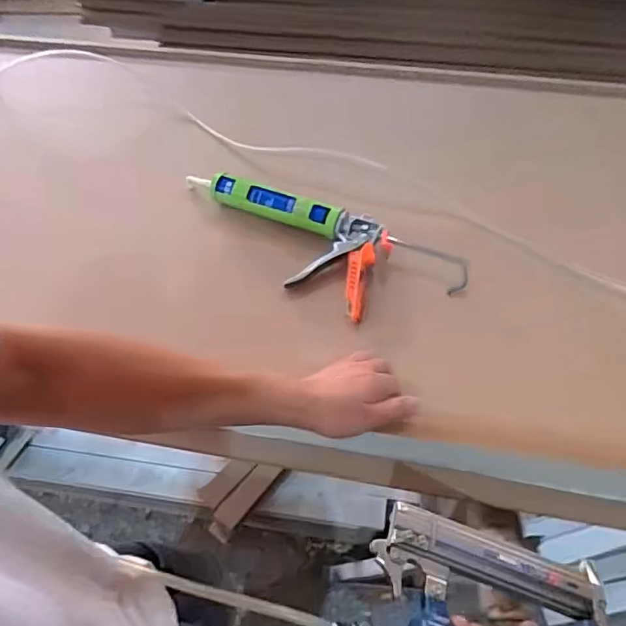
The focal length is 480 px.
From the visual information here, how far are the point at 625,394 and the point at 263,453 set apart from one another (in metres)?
0.49

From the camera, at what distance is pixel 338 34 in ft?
5.78

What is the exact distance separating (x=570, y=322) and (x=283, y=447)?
432 mm

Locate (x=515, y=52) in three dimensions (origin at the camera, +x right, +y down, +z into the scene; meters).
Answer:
(0.824, -1.055, 1.848)

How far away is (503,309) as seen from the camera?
700mm

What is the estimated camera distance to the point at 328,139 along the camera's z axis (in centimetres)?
89.1

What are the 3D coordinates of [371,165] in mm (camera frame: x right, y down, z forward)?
(108, -267, 852)

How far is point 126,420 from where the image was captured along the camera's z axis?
44.1cm

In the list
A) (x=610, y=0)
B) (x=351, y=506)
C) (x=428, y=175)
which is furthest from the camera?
(x=610, y=0)

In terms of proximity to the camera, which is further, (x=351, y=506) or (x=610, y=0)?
(x=610, y=0)

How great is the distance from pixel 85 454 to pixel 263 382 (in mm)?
1157

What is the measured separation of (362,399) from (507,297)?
1.040 ft

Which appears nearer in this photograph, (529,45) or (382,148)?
(382,148)

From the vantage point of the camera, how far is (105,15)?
216.4cm

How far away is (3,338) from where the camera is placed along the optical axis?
15.81 inches

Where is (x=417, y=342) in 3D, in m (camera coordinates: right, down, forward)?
(0.161, 0.044, 0.727)

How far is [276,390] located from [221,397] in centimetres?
5.2

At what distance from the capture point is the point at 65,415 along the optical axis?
42.1cm

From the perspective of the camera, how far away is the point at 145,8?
6.408ft

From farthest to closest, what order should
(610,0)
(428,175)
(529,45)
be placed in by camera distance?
(529,45) → (610,0) → (428,175)

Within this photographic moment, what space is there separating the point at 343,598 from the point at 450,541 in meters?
0.97

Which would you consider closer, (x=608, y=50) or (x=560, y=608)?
(x=560, y=608)

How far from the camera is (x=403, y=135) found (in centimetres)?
84.2
